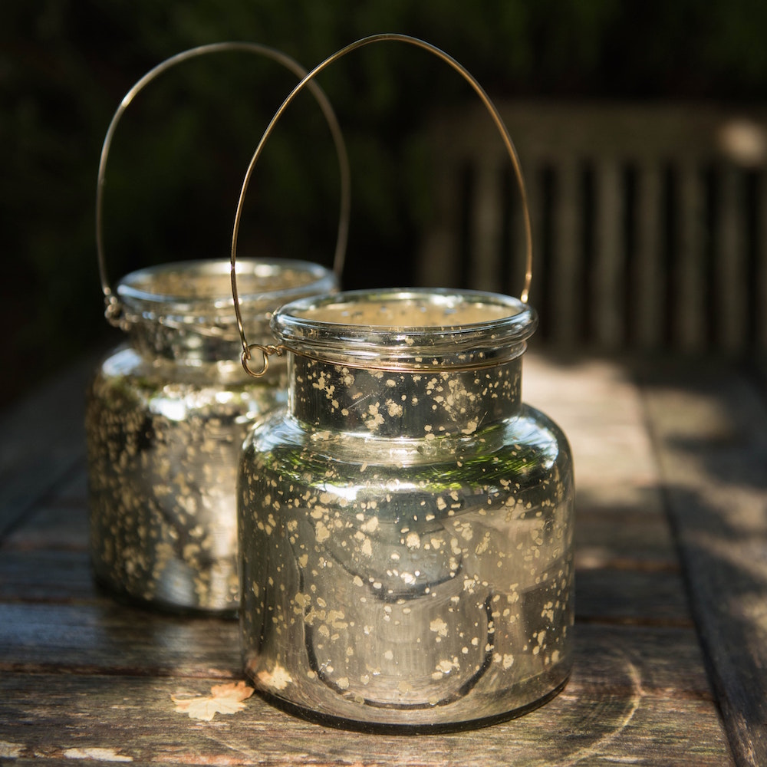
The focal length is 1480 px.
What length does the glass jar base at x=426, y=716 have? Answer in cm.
10.0 centimetres
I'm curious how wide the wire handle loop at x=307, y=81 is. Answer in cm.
11.3 centimetres
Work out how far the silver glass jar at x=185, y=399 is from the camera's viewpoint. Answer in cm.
58.4 centimetres
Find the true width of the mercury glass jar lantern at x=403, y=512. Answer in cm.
11.1 centimetres
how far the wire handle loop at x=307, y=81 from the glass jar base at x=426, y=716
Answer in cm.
23.3 centimetres
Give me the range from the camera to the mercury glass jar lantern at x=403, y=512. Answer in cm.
49.0 centimetres
